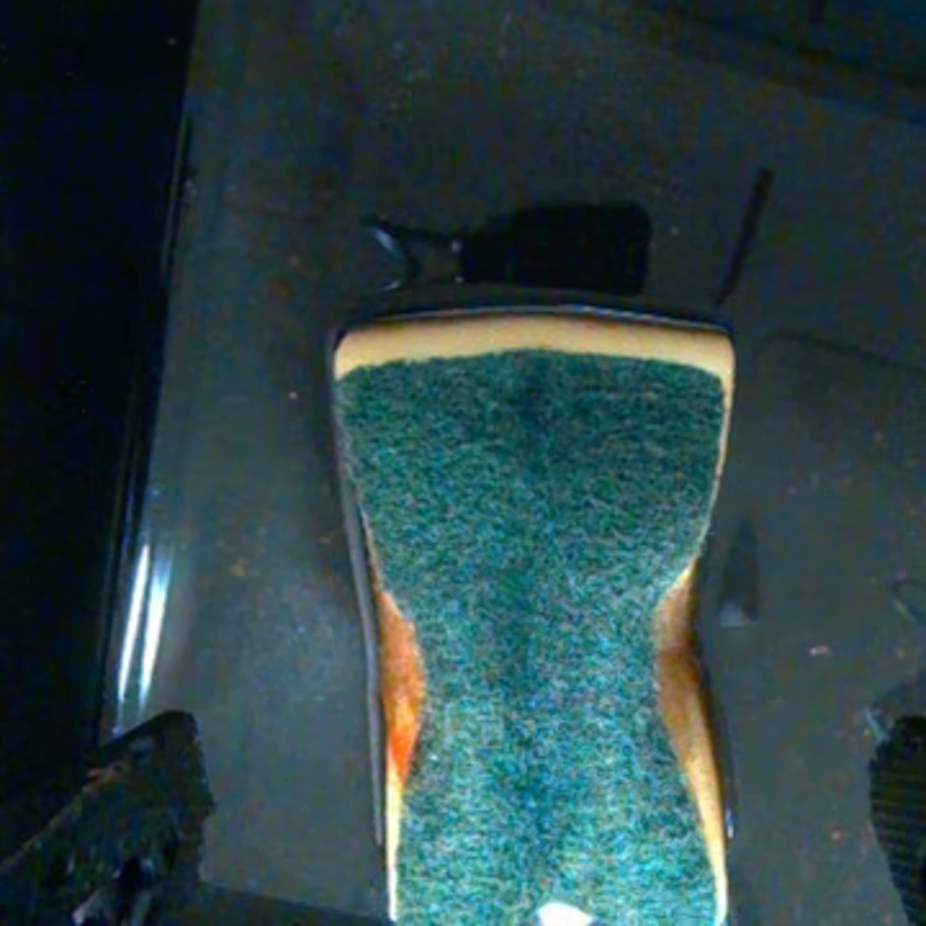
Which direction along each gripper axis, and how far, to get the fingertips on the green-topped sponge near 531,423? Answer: 0.000 metres left, then 0.030 metres up, then 0.027 metres forward
